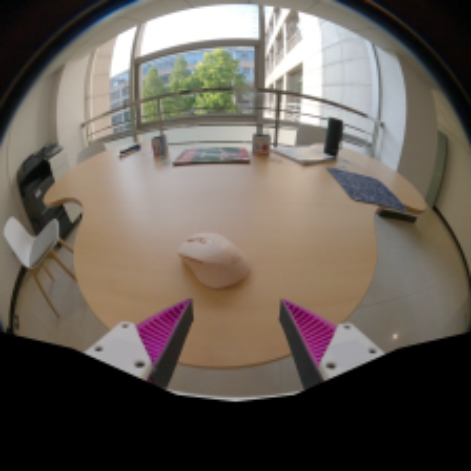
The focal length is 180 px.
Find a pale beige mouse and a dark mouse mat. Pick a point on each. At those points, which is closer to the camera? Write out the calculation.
Pale beige mouse: pixel (213, 259), depth: about 23.1 cm
Dark mouse mat: pixel (366, 188), depth: about 51.7 cm
Comparison: 23.1 < 51.7
Closer to the camera: pale beige mouse
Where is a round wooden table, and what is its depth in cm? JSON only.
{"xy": [127, 221], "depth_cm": 35.2}
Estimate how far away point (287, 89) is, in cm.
149.5
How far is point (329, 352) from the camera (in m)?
0.070
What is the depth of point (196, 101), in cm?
158.9
